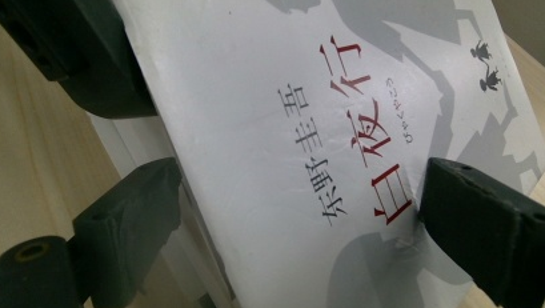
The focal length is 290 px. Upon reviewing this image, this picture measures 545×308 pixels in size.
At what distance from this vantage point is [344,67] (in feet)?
0.265

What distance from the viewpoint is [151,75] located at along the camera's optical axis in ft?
0.201

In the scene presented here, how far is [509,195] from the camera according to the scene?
66 millimetres

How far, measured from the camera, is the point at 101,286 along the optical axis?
60 mm

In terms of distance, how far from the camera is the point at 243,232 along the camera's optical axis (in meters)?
0.069

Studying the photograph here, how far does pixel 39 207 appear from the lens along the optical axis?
0.109m

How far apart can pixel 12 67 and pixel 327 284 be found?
165mm

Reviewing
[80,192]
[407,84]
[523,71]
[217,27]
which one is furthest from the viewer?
[523,71]

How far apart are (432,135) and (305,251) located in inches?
2.36

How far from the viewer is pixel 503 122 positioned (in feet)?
0.446

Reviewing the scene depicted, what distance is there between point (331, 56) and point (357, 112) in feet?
0.056

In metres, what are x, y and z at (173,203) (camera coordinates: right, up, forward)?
(-0.029, -0.014, 0.084)

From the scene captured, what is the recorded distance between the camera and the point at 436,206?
82 millimetres

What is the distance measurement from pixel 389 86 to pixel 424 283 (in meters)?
0.061

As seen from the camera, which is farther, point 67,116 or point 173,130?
point 67,116

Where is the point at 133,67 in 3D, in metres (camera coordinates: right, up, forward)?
(-0.030, 0.019, 0.062)

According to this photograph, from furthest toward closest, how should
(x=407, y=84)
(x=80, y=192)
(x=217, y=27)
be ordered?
(x=80, y=192) > (x=407, y=84) > (x=217, y=27)

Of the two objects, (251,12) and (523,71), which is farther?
(523,71)

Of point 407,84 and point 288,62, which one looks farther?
point 407,84

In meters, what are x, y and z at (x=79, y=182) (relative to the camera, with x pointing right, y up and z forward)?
(-0.079, -0.011, 0.118)

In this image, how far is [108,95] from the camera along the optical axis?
6.5 cm

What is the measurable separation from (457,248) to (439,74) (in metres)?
0.064
